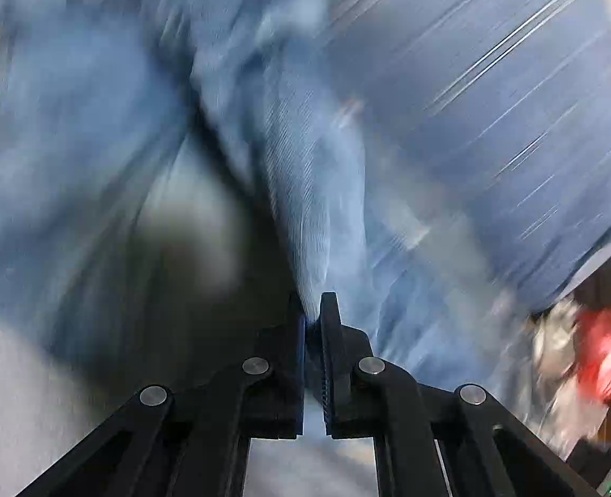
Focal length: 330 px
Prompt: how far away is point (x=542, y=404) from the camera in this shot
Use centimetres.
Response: approximately 54.6 centimetres

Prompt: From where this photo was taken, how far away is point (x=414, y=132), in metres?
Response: approximately 0.408 metres

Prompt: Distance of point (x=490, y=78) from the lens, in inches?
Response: approximately 13.1 inches

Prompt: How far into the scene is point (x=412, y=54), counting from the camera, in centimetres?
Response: approximately 32.4 centimetres

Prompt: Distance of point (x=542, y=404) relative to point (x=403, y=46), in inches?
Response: approximately 30.3 inches

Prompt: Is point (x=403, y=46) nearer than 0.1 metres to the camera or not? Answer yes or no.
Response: no

